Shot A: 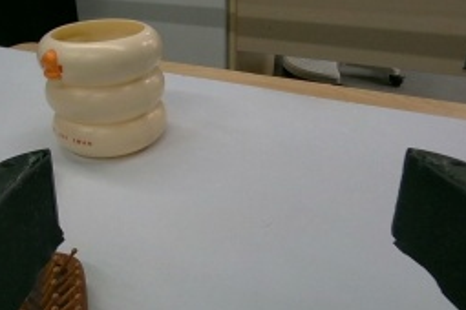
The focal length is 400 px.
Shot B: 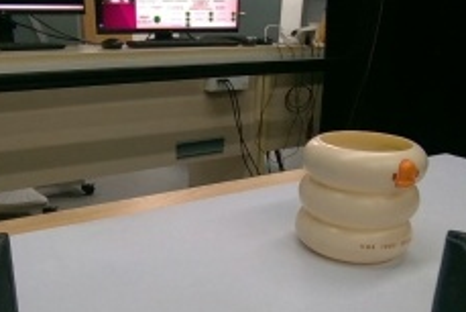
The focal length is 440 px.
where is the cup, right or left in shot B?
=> right
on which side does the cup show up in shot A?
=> left
